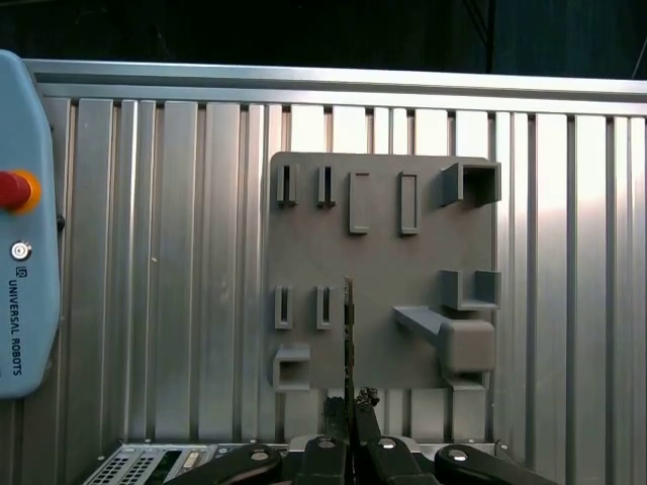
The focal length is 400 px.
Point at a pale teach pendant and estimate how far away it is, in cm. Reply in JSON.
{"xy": [21, 223], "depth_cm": 32.9}
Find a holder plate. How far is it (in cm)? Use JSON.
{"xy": [383, 274], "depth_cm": 36.9}
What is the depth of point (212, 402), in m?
0.367
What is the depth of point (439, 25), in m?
1.198
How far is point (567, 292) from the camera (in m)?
0.380
